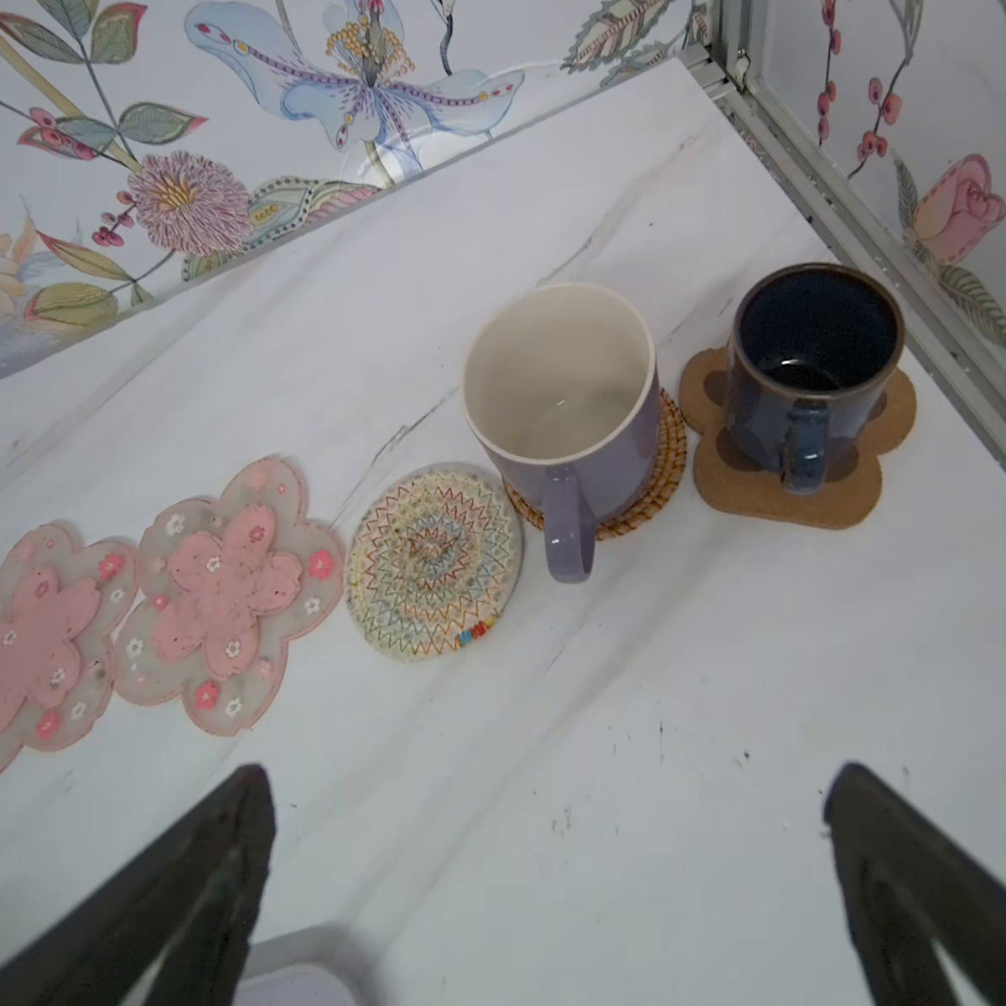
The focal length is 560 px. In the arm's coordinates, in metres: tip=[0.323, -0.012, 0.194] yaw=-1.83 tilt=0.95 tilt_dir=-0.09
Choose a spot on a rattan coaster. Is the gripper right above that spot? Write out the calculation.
Rattan coaster: at (640, 518)
Spot straight below the gripper: (632, 784)
Offset right in the image ≈ 0.014 m
Offset up in the image ≈ 0.118 m
Image right, in the arm's axes = (cos(yaw), sin(yaw)) = (cos(-1.83), sin(-1.83)) = (-0.256, -0.967)
Image up, in the arm's axes = (-sin(yaw), cos(yaw)) = (0.967, -0.256)
Move = offset right × image right + offset up × image up = 0.014 × (-0.256, -0.967) + 0.118 × (0.967, -0.256) = (0.111, -0.044) m
Goal = tip + move = (0.323, -0.012) + (0.111, -0.044) = (0.434, -0.056) m
Length of the move = √(0.111² + (-0.044)²) = 0.119 m
Lined up (within 0.02 m)? 0.119 ≥ 0.02, so no
